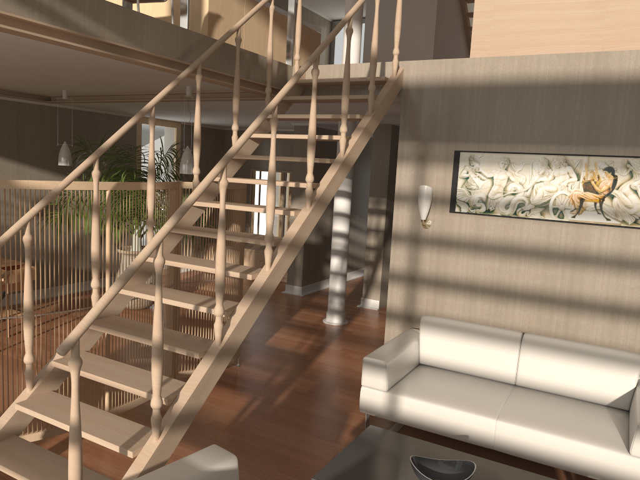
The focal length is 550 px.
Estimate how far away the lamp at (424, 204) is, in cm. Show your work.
Edge pixels: (425, 185), (423, 228)
Actual size ~ 34.3 cm
Size in the image = sqrt((425 - 423)**2 + (228 - 185)**2) = 43 px
Depth = focal length * actual size / size in the image = 550 * 34.3 / 43 = 438.7 cm
